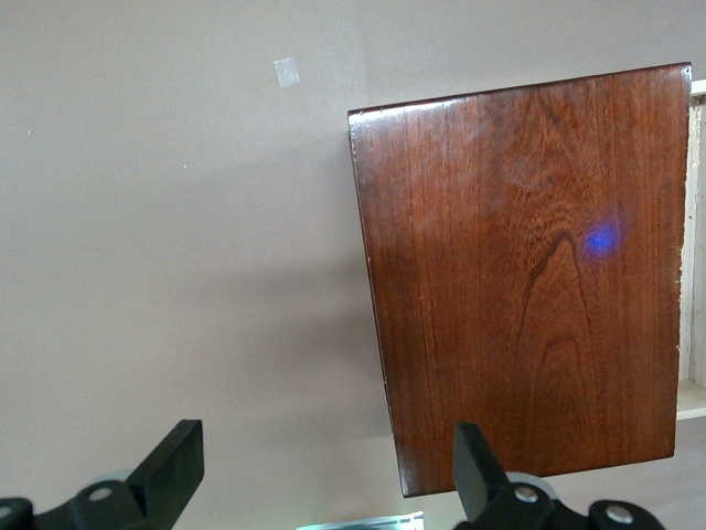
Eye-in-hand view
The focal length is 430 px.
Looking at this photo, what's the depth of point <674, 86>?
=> 32 cm
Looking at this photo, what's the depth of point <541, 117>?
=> 32 cm
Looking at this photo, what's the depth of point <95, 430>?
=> 60 cm
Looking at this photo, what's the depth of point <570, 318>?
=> 36 cm
